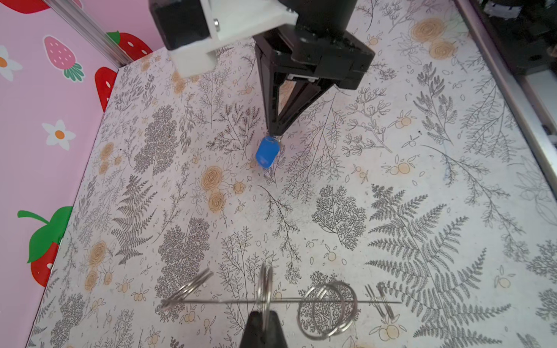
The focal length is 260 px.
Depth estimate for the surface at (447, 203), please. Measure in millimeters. about 265 mm
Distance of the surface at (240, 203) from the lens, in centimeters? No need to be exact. about 35 cm
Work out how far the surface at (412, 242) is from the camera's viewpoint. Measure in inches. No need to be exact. about 10 in
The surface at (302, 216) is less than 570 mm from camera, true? yes
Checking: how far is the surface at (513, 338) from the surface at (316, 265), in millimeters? about 165 mm
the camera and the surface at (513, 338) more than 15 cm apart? yes
